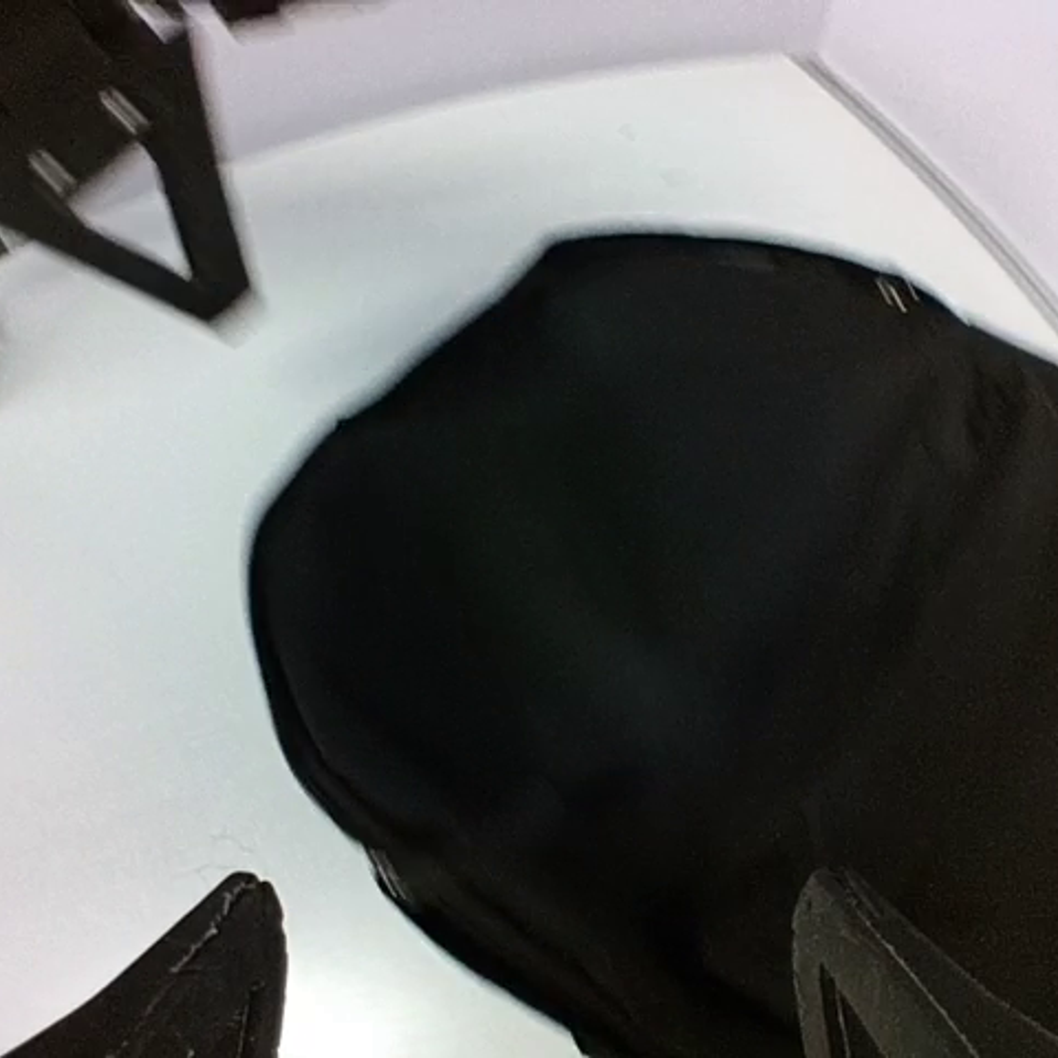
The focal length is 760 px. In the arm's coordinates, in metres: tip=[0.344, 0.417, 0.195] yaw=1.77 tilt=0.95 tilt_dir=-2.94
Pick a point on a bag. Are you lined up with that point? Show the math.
Bag: at (726, 578)
Spot straight below the gripper: (549, 906)
Offset right in the picture ≈ 0.057 m
Offset up in the picture ≈ 0.101 m
Picture right, in the arm's axes = (cos(yaw), sin(yaw)) = (cos(1.77), sin(1.77)) = (-0.198, 0.980)
Picture up, in the arm's axes = (-sin(yaw), cos(yaw)) = (-0.980, -0.198)
Move = offset right × picture right + offset up × picture up = 0.057 × (-0.198, 0.980) + 0.101 × (-0.980, -0.198) = (-0.110, 0.036) m
New position = tip + move = (0.344, 0.417) + (-0.110, 0.036) = (0.234, 0.453) m
Length of the move = √((-0.110)² + 0.036²) = 0.116 m
Lined up (within 0.02 m)? 0.116 ≥ 0.02, so no
